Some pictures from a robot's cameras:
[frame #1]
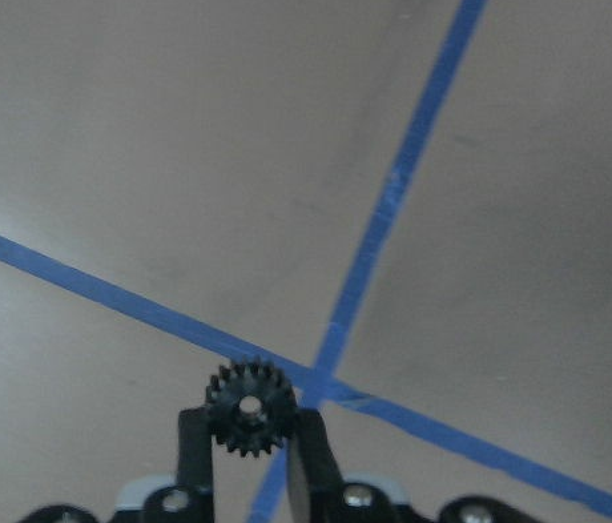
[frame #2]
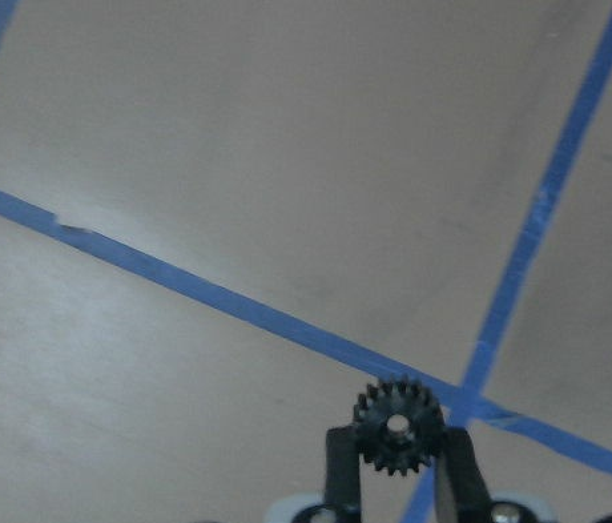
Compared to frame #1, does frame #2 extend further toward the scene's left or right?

left

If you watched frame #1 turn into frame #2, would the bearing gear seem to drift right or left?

right

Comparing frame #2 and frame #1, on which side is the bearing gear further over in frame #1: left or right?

left

